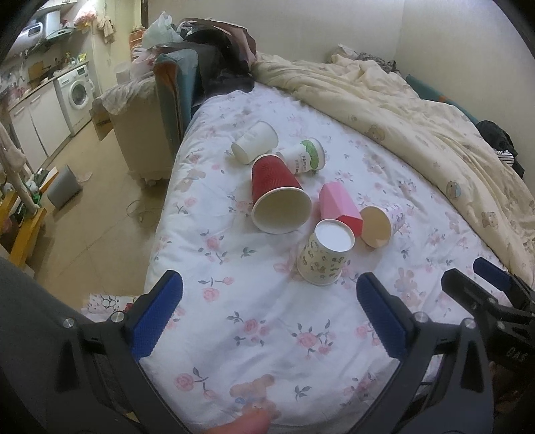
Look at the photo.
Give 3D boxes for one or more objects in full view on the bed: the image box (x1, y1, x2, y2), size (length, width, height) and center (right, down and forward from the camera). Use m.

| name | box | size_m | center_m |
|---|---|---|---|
| patterned paper cup | [296, 219, 355, 286] | [0.063, 0.059, 0.064] | [0.075, 0.048, 0.264] |
| red paper cup | [251, 155, 312, 234] | [0.118, 0.084, 0.081] | [0.015, -0.046, 0.323] |

